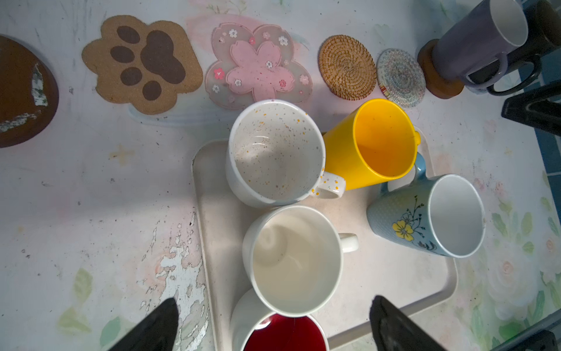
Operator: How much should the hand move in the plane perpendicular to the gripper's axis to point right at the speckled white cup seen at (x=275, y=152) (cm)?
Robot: 0.1 cm to the right / 0.7 cm up
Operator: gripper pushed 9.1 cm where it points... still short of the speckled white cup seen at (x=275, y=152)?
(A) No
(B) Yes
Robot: (B)
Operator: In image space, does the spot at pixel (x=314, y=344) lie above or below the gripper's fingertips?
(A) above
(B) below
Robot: (B)
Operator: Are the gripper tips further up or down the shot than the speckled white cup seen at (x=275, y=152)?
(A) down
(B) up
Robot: (A)
